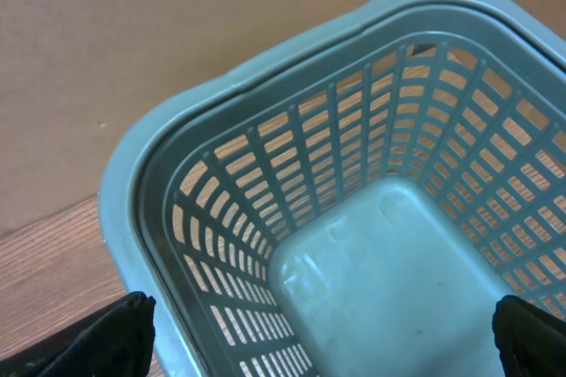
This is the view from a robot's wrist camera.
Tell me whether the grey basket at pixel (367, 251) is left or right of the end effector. right
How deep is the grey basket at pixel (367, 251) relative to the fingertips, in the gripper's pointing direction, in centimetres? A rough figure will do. 28
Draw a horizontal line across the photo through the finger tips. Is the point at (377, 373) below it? yes
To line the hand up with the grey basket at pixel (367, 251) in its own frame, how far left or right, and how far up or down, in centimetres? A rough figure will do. 4 to the right, 18 down
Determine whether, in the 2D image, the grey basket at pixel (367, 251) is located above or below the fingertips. above
